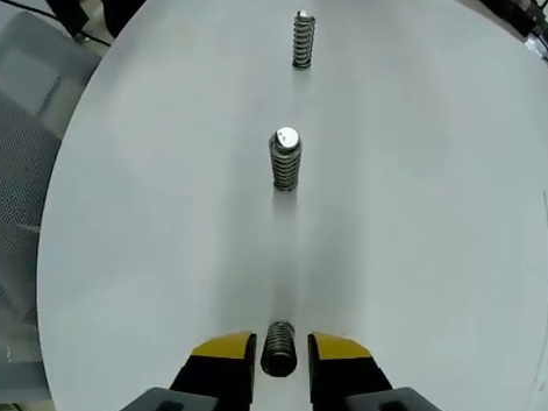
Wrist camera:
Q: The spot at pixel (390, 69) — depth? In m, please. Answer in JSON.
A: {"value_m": 0.197}
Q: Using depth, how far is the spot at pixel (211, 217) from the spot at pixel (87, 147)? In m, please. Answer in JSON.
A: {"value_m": 0.157}
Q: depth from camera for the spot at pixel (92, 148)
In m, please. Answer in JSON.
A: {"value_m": 0.186}
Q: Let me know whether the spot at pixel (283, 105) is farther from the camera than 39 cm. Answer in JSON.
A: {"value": false}
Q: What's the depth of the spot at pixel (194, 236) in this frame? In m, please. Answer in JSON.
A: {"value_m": 0.159}
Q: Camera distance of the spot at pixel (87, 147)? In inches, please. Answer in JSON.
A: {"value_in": 7.4}
